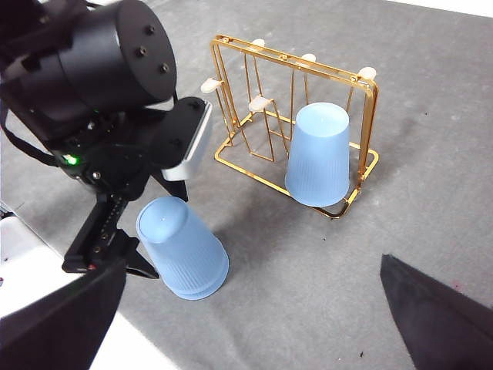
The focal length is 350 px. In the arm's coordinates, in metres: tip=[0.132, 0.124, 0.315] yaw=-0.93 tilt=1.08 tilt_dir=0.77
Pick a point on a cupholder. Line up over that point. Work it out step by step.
Cupholder: at (293, 62)
Going straight down, the gripper lands: below the image
Error right in the image ≈ 0.019 m
Error up in the image ≈ 0.305 m
Image right, in the arm's axes = (cos(yaw), sin(yaw)) = (cos(-0.93), sin(-0.93)) = (0.598, -0.802)
Image up, in the arm's axes = (-sin(yaw), cos(yaw)) = (0.802, 0.598)
Move = error right * image right + error up * image up = 0.019 * (0.598, -0.802) + 0.305 * (0.802, 0.598) = (0.256, 0.167) m
New position = tip + move = (0.132, 0.124) + (0.256, 0.167) = (0.388, 0.291) m
Length of the move = sqrt(0.256^2 + 0.167^2) = 0.306 m
Already lined up (within 0.02 m)? 0.306 >= 0.02, so no
